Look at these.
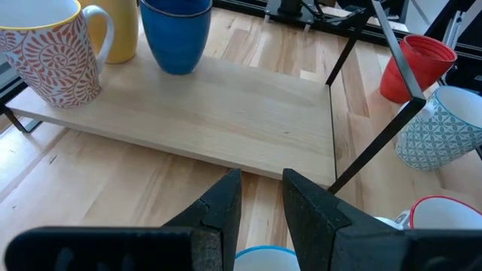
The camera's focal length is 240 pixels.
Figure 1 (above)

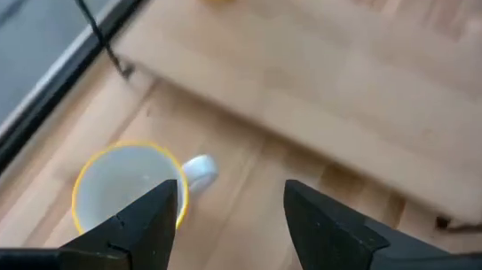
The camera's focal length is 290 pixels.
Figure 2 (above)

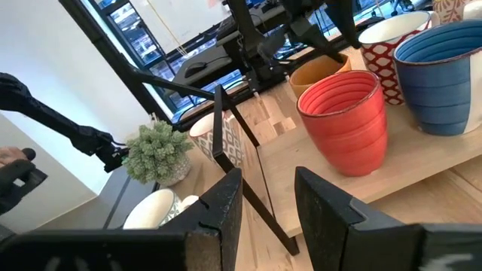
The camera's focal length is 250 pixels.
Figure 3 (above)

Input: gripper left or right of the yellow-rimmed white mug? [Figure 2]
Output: Right.
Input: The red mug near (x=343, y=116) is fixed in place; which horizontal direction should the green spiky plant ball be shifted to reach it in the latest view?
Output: Right.
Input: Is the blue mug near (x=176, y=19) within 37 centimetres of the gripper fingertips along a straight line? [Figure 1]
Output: Yes.
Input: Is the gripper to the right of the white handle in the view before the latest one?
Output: Yes.
